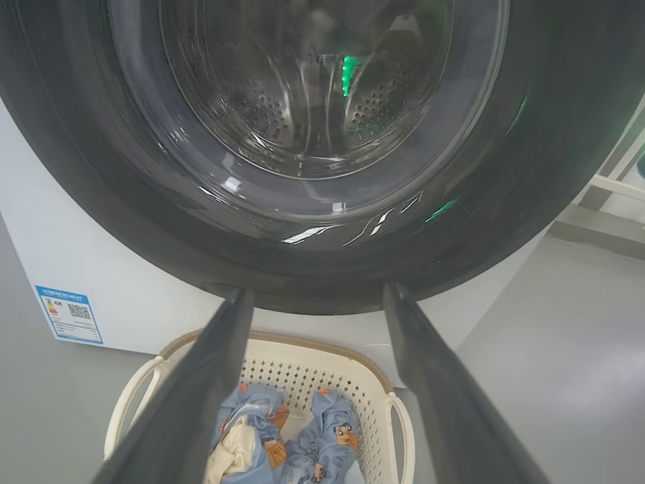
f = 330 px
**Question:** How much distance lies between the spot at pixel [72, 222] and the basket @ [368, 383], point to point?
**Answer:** 402 mm

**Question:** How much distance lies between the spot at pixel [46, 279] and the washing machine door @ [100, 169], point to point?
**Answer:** 218 mm

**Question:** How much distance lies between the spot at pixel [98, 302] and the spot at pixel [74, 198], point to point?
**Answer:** 181 mm

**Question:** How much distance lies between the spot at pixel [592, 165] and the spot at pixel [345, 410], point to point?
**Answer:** 382 mm

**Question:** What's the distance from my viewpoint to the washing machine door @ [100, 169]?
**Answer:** 297 mm

